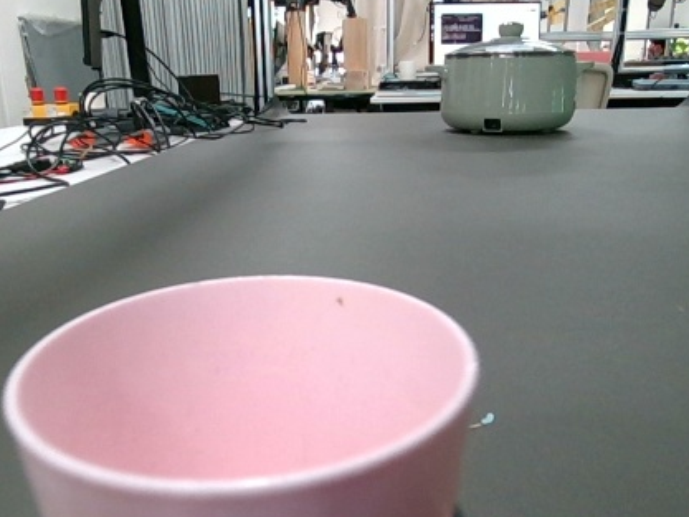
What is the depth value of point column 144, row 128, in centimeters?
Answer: 121.1 centimeters
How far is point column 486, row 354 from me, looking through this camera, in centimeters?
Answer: 29.2 centimeters
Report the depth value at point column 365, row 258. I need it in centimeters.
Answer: 44.2 centimeters
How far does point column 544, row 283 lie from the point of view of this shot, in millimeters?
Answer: 386 millimeters
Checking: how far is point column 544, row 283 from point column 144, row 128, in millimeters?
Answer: 1000 millimeters
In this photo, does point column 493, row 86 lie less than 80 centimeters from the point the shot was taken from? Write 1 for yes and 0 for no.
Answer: 0
